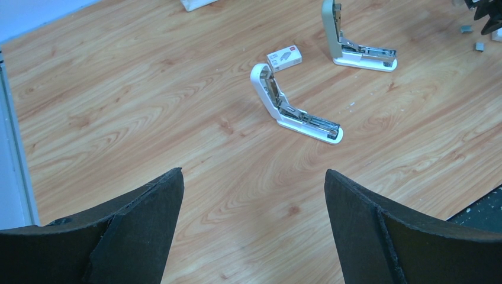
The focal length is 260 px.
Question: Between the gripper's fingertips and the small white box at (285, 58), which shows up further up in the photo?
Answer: In the photo, the small white box at (285, 58) appears further up.

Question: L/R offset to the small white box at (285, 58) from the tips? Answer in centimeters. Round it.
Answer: That's 5 cm to the right.

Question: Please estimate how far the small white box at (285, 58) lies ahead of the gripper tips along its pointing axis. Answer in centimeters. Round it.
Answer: Roughly 31 cm ahead of the tips.

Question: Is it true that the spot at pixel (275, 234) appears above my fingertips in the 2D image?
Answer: No.

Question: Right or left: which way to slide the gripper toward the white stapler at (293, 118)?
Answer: For the white stapler at (293, 118), it's right.

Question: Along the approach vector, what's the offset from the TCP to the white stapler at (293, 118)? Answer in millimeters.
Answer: 194 mm forward.

